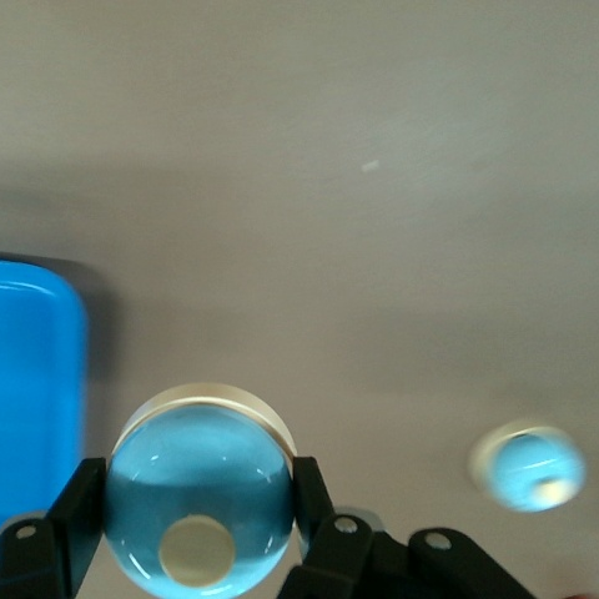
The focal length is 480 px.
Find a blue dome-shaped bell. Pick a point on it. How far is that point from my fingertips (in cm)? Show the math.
Where the fingertips would meet: pixel (198, 477), depth ≈ 16.4 cm
Blue dome-shaped bell: pixel (199, 501), depth ≈ 12.3 cm
Ahead = object depth - fingertip depth = 12.3 - 16.4 = -4.1 cm
Right of the fingertips ≈ 0.3 cm
Down from the fingertips ≈ -0.9 cm
Distance = sqrt(ahead^2 + right^2 + down^2) = sqrt((-4.1)^2 + 0.3^2 + (-0.9)^2) = 4.2 cm
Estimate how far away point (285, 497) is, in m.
0.13
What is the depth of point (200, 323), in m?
0.34
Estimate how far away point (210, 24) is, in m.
0.29
